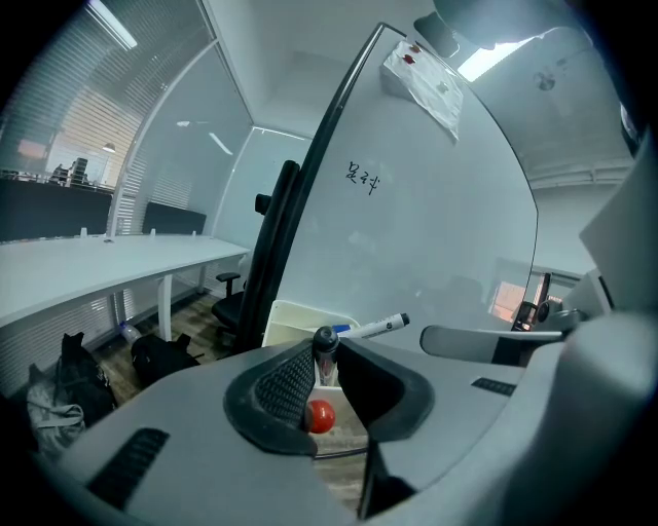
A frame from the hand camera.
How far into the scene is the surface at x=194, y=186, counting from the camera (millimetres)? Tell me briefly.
Around 1103 millimetres.
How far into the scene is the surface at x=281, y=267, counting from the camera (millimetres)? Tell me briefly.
Around 183 millimetres.
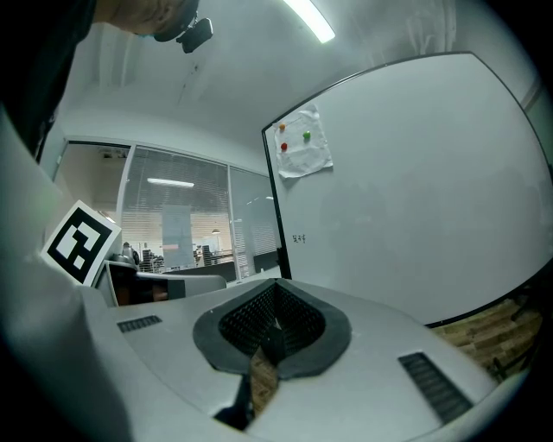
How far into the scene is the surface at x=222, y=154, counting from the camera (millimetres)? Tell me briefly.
Around 1688 millimetres.
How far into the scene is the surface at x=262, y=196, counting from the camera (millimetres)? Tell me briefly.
Around 2102 millimetres.
